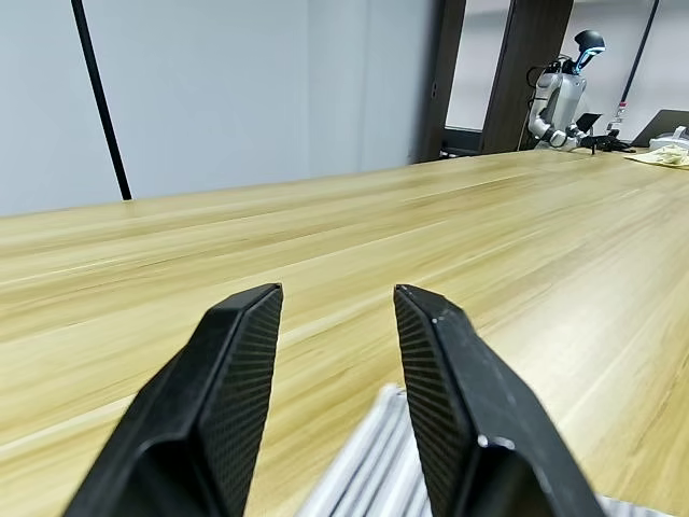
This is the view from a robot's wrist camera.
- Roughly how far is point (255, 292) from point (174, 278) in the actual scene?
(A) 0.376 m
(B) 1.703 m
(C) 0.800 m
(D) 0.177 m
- (A)
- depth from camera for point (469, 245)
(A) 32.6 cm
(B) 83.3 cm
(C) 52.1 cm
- (C)
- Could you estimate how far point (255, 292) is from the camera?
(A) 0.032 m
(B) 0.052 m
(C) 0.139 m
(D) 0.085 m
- (D)
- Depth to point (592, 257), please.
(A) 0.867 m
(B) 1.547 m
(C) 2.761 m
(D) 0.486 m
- (D)
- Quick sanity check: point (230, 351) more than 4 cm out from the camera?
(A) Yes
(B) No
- (A)
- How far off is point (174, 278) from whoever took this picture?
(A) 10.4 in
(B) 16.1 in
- (B)
